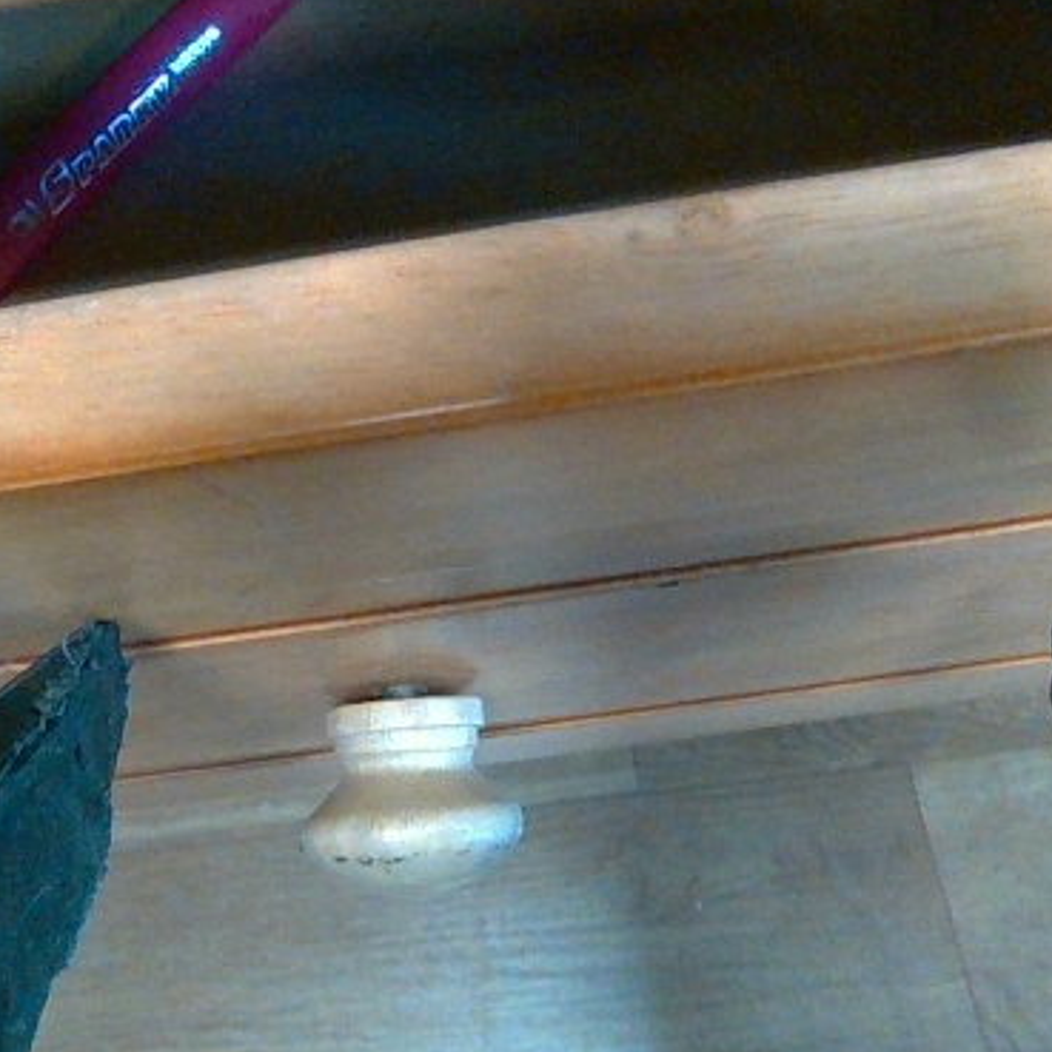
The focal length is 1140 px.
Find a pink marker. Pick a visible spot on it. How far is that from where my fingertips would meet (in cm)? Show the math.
Where the fingertips would meet: at (564, 641), depth ≈ 10.0 cm
Pink marker: at (89, 149), depth ≈ 21.3 cm
Forward = object depth − fingertip depth = 21.3 − 10.0 = 11.3 cm
Right of the fingertips ≈ -8.0 cm
Down from the fingertips ≈ -6.7 cm
Straight-line distance = √(forward² + right² + down²) = √(11.3² + (-8.0)² + (-6.7)²) = 15.4 cm
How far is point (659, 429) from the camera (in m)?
0.08
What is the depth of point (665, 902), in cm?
41.6
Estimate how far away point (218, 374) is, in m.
0.07
